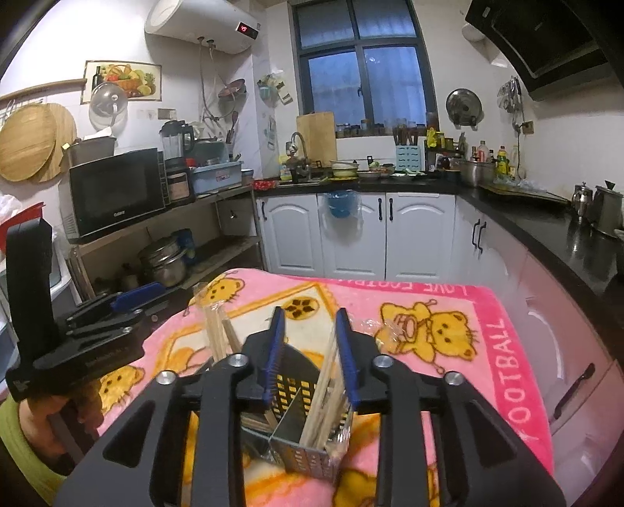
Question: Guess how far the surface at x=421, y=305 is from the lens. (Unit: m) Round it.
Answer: 0.5

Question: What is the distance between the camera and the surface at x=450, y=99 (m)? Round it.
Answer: 1.3

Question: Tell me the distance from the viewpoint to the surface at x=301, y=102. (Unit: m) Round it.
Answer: 1.7

